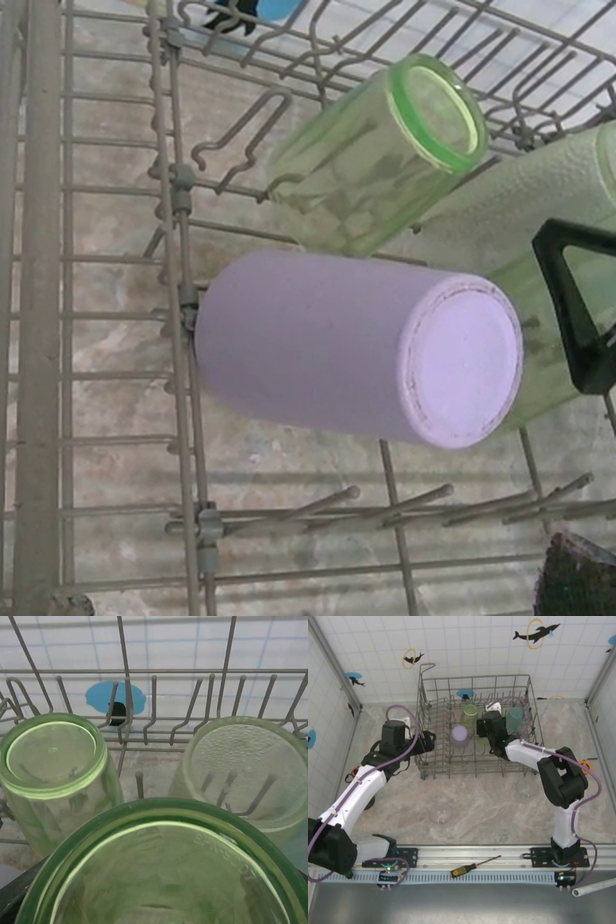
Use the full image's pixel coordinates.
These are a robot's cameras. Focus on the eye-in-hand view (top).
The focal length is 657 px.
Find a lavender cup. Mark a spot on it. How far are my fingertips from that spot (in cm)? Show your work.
Where the fingertips would meet: pixel (227, 575), depth ≈ 9.6 cm
Lavender cup: pixel (356, 347), depth ≈ 22.5 cm
Forward = object depth - fingertip depth = 22.5 - 9.6 = 12.9 cm
Right of the fingertips ≈ 4.6 cm
Down from the fingertips ≈ -3.4 cm
Total distance = √(forward² + right² + down²) = √(12.9² + 4.6² + (-3.4)²) = 14.1 cm
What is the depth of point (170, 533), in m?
0.318
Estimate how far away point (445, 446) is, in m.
0.221
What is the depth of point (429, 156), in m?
0.302
